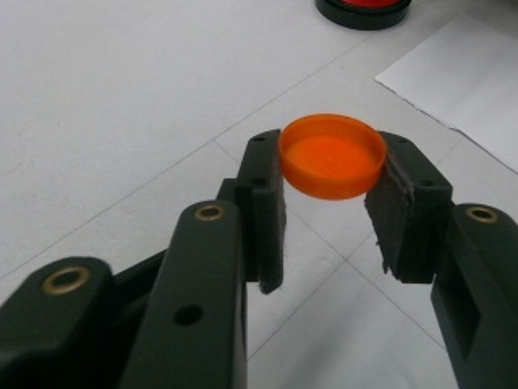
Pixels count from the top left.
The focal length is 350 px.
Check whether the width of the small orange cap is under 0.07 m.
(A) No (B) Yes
(B) Yes
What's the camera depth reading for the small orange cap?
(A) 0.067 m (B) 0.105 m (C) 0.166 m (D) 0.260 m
(B) 0.105 m
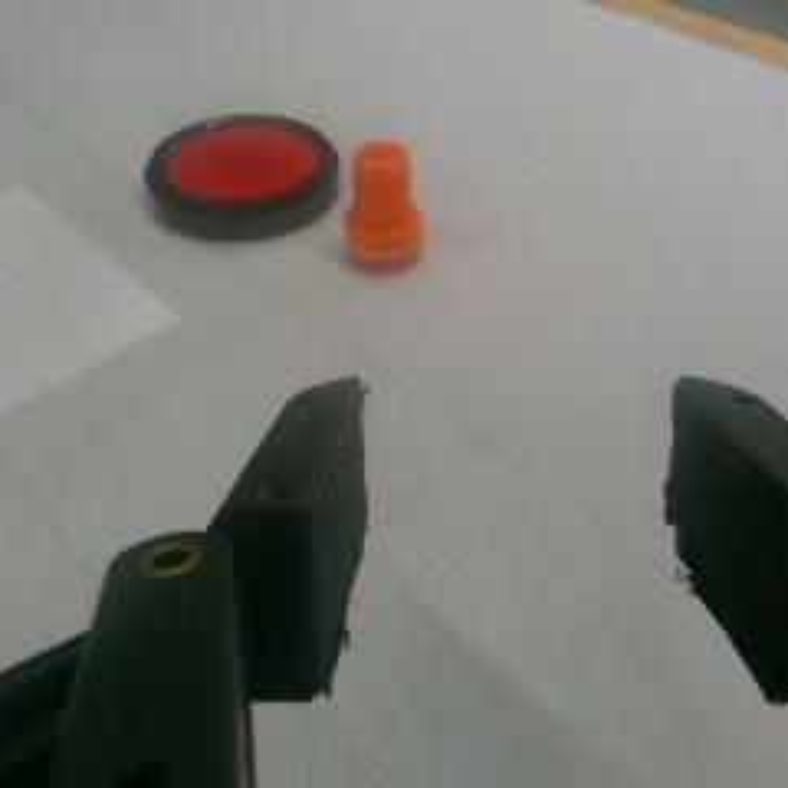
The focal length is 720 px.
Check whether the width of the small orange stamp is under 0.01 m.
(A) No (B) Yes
(A) No
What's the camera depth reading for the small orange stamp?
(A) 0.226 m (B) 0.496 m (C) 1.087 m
(A) 0.226 m
